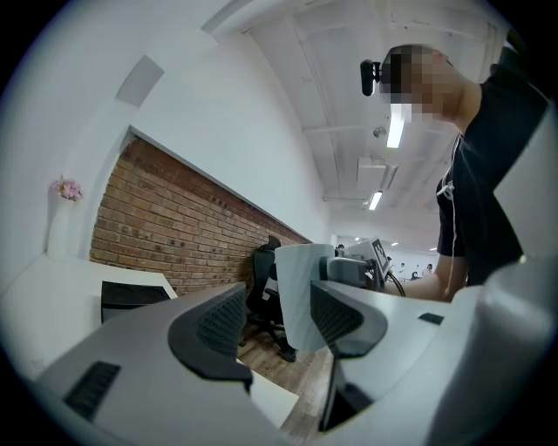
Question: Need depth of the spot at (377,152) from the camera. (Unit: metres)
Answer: Roughly 2.061 metres from the viewpoint.

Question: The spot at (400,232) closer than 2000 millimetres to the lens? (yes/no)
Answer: no

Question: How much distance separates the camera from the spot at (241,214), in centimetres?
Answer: It's about 126.5 centimetres away.

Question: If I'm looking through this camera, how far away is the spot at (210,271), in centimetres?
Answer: Roughly 101.2 centimetres from the viewpoint.

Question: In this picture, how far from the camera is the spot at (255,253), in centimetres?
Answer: Close to 130.2 centimetres.

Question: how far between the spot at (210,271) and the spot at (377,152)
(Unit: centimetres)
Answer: roughly 325.3 centimetres

